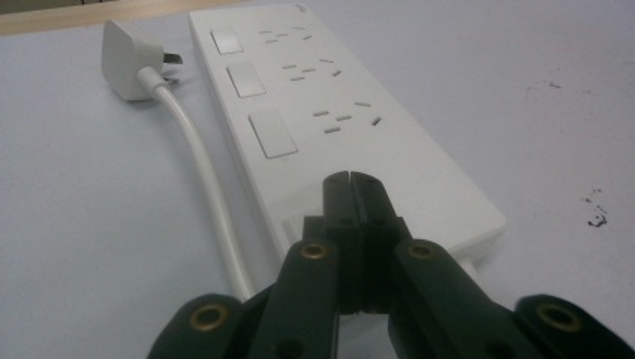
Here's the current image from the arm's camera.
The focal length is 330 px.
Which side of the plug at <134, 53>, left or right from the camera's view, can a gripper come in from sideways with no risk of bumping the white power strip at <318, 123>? Left.
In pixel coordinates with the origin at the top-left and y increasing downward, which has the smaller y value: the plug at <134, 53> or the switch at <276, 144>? The plug.
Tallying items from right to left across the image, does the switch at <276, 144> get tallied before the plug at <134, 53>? Yes.
